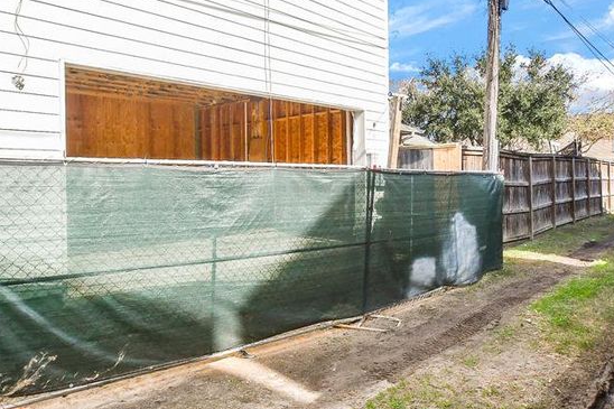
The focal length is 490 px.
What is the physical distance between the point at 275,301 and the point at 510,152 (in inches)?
325

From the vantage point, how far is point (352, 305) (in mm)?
5580

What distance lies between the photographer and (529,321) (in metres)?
5.44

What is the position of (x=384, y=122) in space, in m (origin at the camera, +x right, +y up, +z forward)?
(1.42, 1.48, 8.70)

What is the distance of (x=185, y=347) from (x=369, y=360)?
1581 millimetres

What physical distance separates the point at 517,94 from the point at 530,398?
73.2 feet

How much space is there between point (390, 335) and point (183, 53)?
401 centimetres

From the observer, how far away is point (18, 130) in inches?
189

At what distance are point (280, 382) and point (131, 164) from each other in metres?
2.09

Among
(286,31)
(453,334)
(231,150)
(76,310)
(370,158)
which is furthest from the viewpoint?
(231,150)

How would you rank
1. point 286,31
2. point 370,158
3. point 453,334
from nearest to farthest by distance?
point 453,334 → point 286,31 → point 370,158

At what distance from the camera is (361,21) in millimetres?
8169

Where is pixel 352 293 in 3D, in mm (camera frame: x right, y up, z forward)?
(525, -977, 5562)

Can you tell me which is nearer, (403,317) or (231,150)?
(403,317)

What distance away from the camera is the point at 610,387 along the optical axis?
3794 millimetres

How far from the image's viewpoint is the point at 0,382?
3.57 metres

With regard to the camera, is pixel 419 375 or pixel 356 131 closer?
pixel 419 375

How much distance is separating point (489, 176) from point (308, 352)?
470cm

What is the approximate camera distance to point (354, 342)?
16.4 ft

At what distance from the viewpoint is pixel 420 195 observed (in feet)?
21.2

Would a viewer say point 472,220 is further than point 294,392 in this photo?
Yes

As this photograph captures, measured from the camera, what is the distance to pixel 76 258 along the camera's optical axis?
148 inches

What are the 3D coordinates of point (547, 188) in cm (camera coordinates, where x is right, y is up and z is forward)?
(664, 43, 1299)
